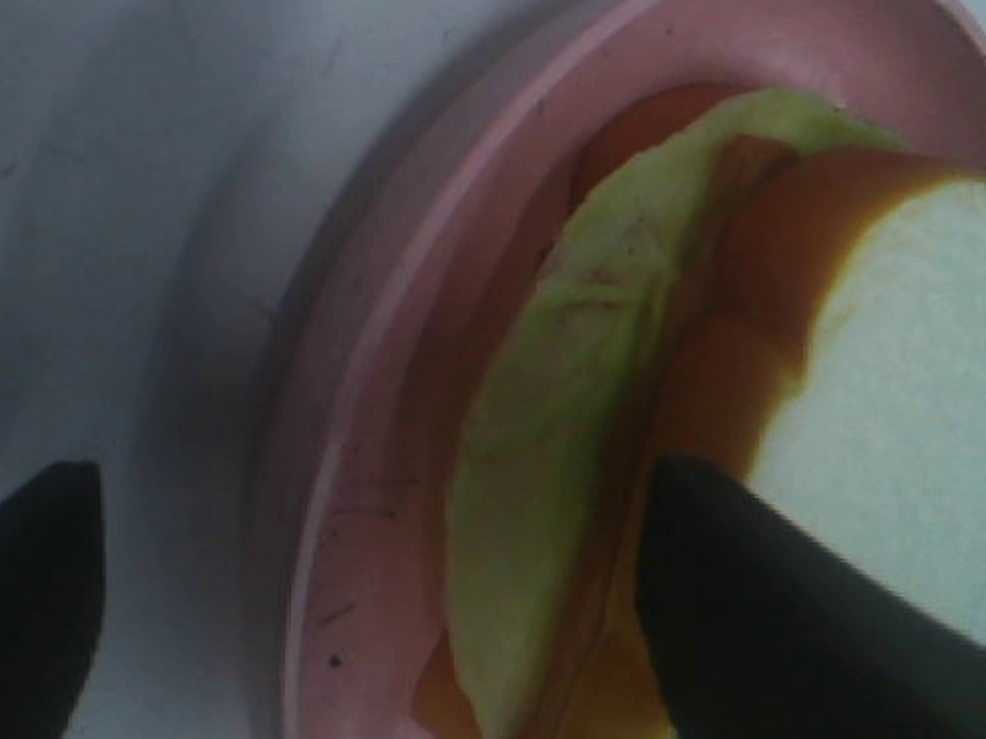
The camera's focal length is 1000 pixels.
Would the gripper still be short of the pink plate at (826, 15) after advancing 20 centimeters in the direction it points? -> no
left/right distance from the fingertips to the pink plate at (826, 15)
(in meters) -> 0.085 meters to the right or so.
